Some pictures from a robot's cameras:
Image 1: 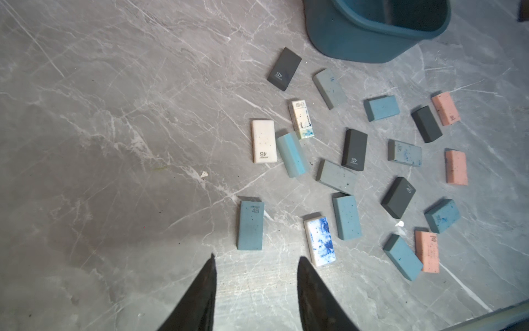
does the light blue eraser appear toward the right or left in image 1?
right
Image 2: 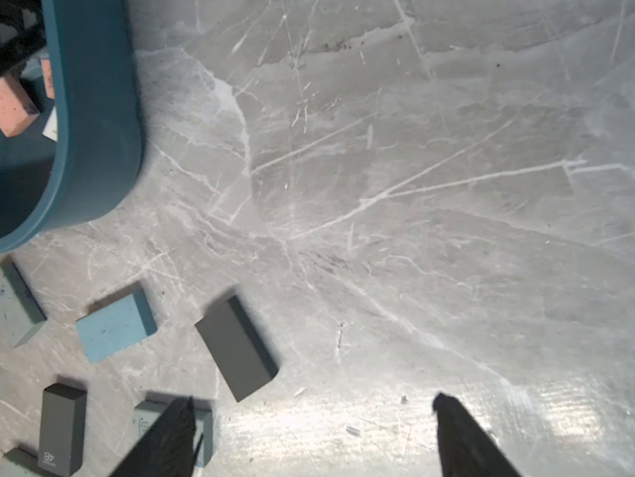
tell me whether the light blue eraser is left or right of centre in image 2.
left
